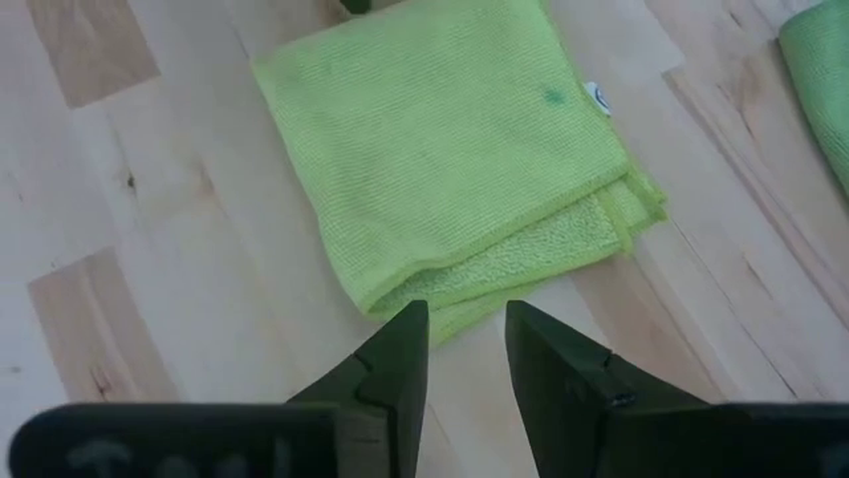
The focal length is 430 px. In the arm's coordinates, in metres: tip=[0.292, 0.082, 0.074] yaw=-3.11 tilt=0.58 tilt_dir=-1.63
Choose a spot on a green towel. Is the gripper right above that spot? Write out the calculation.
Green towel: pixel (479, 190)
Spot straight below the gripper: (438, 325)
Offset right in the picture ≈ 0.020 m
Offset up in the picture ≈ 0.065 m
Picture right, in the arm's axes = (cos(yaw), sin(yaw)) = (cos(-3.11), sin(-3.11)) = (-1.000, -0.032)
Picture up, in the arm's axes = (-sin(yaw), cos(yaw)) = (0.032, -1.000)
Move = offset right · picture right + offset up · picture up = 0.020 · (-1.000, -0.032) + 0.065 · (0.032, -1.000) = (-0.018, -0.066) m
Target = tip + move = (0.292, 0.082) + (-0.018, -0.066) = (0.274, 0.016) m
Distance to move = √((-0.018)² + (-0.066)²) = 0.068 m
Lined up (within 0.02 m)? 0.068 ≥ 0.02, so no
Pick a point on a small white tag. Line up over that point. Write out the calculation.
Small white tag: pixel (590, 86)
Spot straight below the gripper: (438, 325)
Offset right in the picture ≈ 0.083 m
Offset up in the picture ≈ 0.127 m
Picture right, in the arm's axes = (cos(yaw), sin(yaw)) = (cos(-3.11), sin(-3.11)) = (-1.000, -0.032)
Picture up, in the arm's axes = (-sin(yaw), cos(yaw)) = (0.032, -1.000)
Move = offset right · picture right + offset up · picture up = 0.083 · (-1.000, -0.032) + 0.127 · (0.032, -1.000) = (-0.079, -0.130) m
Target = tip + move = (0.292, 0.082) + (-0.079, -0.130) = (0.213, -0.048) m
Distance to move = √((-0.079)² + (-0.130)²) = 0.152 m
Already lined up (within 0.02 m)? 0.152 ≥ 0.02, so no
